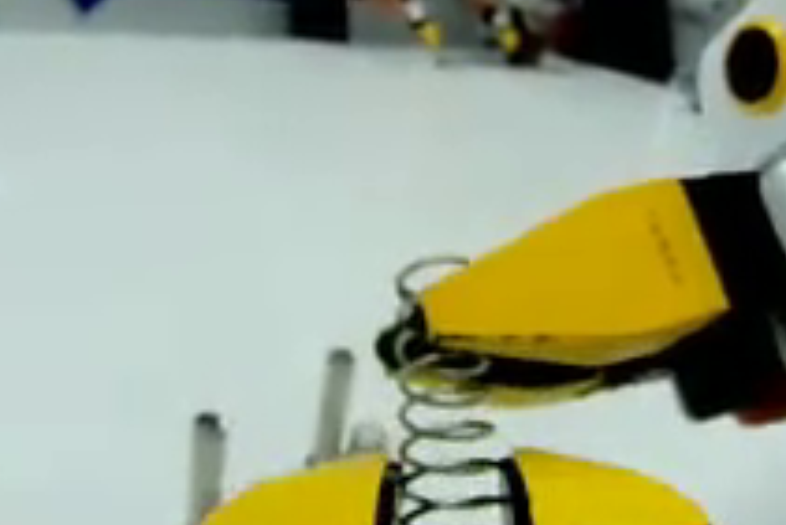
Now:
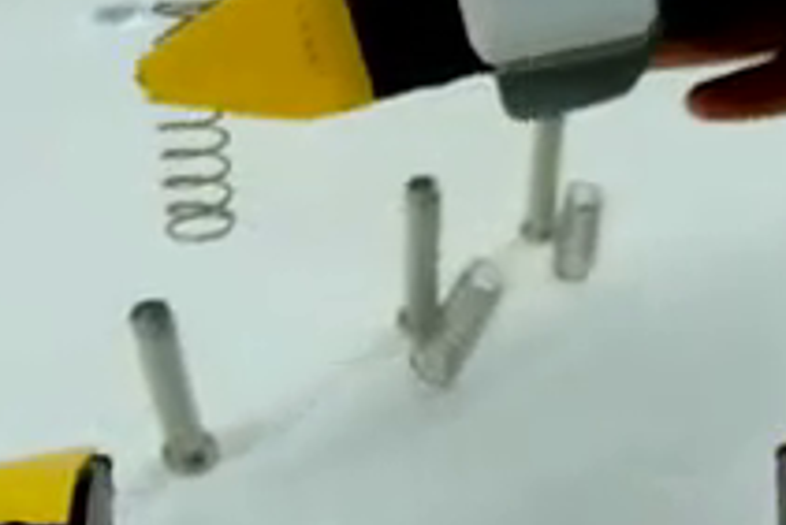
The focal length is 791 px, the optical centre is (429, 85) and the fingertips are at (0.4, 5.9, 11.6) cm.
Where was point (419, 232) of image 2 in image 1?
[204, 464]
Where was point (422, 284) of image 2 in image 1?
[204, 510]
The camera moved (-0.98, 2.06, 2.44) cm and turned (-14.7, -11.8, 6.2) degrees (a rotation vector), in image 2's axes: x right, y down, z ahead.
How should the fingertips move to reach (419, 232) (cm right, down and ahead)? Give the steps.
Same point in image 1: (204, 464)
Lens distortion: too large to triangulate
Depth: about 24.5 cm
Right of the camera = (x - centre x) * depth / focal length = (419 - 429) * 24.5 / 791 = -0.3 cm
Down from the camera = (y - centre y) * depth / focal length = (232 - 85) * 24.5 / 791 = 4.6 cm
Offset = (right, down, depth) - fingertips = (-0.3, 4.6, 24.5) - (0.4, 5.9, 11.6) = (-0.7, -1.3, 12.9) cm
Would the fingertips close on that exact spot? no
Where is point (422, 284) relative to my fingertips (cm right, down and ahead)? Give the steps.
Same point in image 1: (204, 510)
Lens distortion: too large to triangulate
Depth: about 25.5 cm
Right of the camera: about -0.2 cm
Down from the camera: about 6.6 cm
Offset = (right, down, depth) - fingertips = (-0.2, 6.6, 25.5) - (0.4, 5.9, 11.6) = (-0.6, 0.7, 13.9) cm
Would the fingertips close on that exact spot? no
